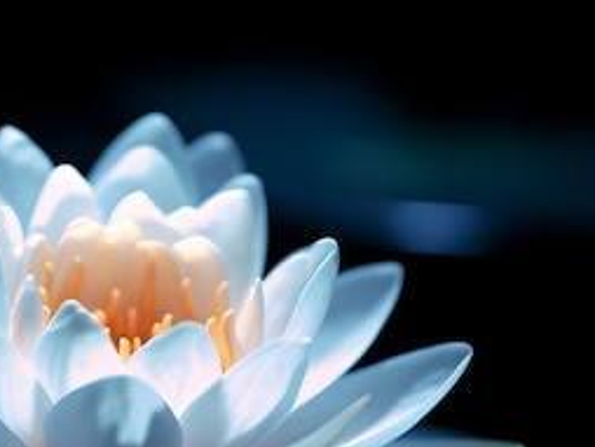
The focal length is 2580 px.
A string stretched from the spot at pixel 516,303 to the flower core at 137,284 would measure 15.6 cm.
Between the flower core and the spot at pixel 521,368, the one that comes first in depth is the flower core.
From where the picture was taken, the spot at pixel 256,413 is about 38.2 cm away.
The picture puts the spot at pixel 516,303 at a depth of 53.9 cm.
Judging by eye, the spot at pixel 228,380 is 37.5 cm from the camera.
